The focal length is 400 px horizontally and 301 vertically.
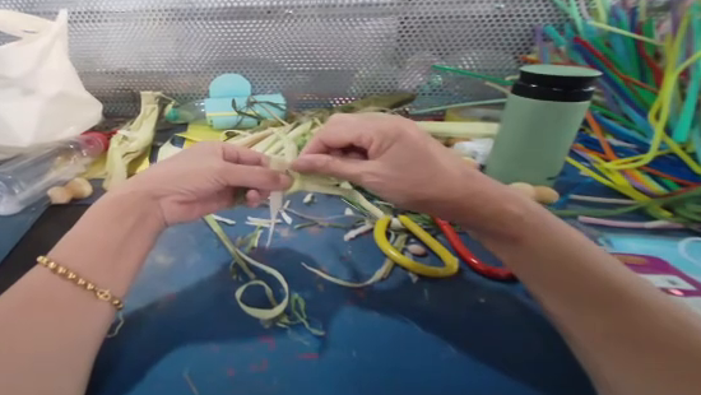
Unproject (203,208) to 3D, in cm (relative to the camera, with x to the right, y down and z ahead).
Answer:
(-10.9, 1.5, 30.2)

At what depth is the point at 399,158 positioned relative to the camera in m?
0.280

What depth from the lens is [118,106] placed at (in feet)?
2.183

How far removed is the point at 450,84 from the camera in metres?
1.011

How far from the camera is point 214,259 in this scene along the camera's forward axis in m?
0.364

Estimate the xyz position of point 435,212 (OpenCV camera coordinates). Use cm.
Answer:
(4.7, 0.9, 28.8)

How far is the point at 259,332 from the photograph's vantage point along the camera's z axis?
308mm

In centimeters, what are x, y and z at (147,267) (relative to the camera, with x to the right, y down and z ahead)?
(-17.1, 8.6, 33.9)

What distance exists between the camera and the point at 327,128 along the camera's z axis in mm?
310

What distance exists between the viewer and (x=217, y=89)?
0.667 metres

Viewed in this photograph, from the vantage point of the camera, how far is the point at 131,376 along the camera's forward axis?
25.4cm

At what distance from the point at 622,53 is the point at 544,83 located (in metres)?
0.332

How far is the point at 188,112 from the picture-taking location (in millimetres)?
685
